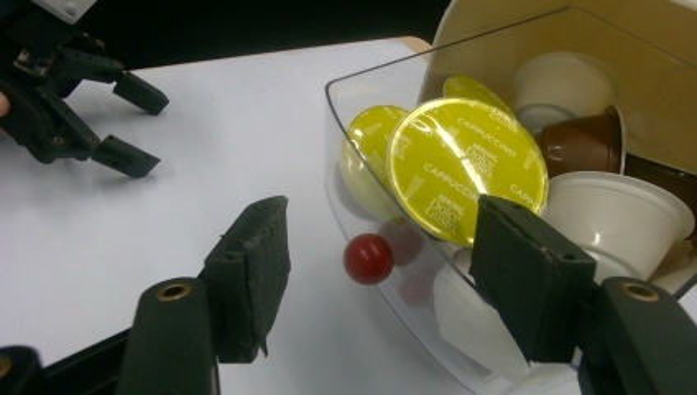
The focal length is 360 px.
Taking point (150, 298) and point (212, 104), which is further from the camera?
point (212, 104)

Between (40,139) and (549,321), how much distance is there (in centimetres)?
28.4

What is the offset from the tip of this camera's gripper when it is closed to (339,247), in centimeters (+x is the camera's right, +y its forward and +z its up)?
(-1.5, 15.9, -2.9)

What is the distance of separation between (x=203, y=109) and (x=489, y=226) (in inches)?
12.68

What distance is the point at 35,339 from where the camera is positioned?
0.199 m

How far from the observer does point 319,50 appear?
1.491ft

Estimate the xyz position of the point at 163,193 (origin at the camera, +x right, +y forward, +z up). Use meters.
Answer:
(-0.142, 0.276, 0.004)

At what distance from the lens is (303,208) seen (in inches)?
11.41

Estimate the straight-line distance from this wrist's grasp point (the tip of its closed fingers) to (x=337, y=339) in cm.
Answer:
14.2

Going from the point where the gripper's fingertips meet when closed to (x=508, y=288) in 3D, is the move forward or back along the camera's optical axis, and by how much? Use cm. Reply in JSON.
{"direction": "back", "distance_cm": 3.0}

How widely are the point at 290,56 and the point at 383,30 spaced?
0.678 feet

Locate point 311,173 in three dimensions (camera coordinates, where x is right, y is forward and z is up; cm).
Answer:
(-3.1, 31.5, 2.2)

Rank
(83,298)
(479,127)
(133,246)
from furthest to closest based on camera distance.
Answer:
(133,246) → (83,298) → (479,127)

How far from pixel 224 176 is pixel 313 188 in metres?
0.074

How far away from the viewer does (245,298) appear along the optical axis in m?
0.070

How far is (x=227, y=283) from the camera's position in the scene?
6.9 cm

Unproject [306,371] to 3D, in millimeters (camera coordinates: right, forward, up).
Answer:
(-24, 212, -103)

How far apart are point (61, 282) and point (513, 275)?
0.850ft

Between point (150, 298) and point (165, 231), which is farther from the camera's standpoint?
point (165, 231)

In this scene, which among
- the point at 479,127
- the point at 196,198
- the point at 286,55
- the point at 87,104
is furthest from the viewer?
the point at 286,55

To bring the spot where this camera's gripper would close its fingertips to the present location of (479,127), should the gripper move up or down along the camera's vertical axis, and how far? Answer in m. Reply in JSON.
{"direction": "up", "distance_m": 0.038}

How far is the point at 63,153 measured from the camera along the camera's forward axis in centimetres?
23.0

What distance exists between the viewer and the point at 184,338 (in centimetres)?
5.4

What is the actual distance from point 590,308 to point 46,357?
0.837ft

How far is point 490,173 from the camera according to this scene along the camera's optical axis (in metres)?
0.137

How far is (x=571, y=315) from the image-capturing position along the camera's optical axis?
0.071 metres

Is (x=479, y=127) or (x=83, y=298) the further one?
(x=83, y=298)
